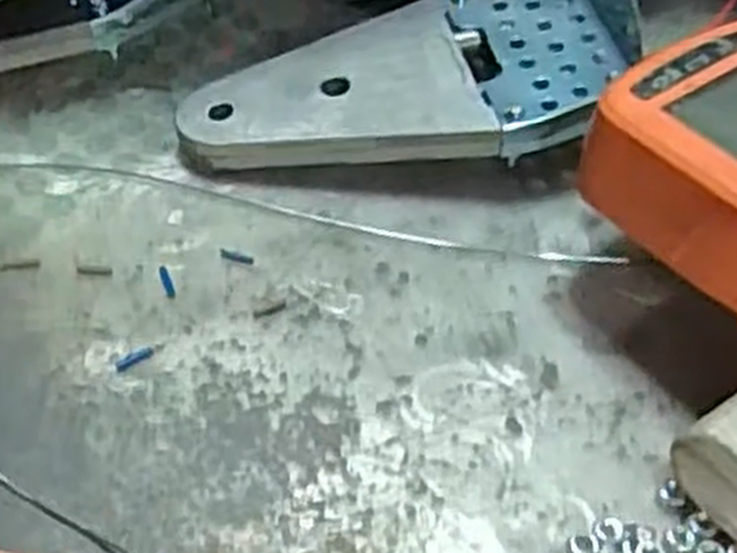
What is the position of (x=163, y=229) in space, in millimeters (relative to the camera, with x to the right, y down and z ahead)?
(-61, -14, 303)

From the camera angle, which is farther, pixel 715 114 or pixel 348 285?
pixel 348 285

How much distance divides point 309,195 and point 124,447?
0.102 m

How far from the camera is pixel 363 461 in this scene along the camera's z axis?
0.842 feet

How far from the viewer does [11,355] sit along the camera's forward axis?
0.889 feet

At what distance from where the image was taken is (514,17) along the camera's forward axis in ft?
1.103

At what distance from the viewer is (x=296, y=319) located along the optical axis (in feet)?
0.935

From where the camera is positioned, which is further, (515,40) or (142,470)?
(515,40)

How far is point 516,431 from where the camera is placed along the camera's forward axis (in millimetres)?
266

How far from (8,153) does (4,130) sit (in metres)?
0.011

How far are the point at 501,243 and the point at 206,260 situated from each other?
0.087 metres

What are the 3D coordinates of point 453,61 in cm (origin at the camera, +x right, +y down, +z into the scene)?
(2.6, -6.7, 32.9)

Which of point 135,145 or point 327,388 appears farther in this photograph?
point 135,145

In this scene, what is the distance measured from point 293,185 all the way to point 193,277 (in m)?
0.047

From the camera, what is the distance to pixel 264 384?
270mm

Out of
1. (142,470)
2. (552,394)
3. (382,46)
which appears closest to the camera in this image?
(142,470)

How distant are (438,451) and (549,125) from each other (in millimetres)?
107

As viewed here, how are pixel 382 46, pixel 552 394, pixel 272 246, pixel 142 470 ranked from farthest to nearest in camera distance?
pixel 382 46 > pixel 272 246 > pixel 552 394 > pixel 142 470

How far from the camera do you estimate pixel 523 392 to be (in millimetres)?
274

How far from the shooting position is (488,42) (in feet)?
1.097

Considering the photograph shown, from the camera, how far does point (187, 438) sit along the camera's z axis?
25.7 centimetres

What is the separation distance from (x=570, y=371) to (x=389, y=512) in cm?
6.7

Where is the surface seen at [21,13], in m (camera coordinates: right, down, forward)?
(-0.108, -0.081, 0.318)
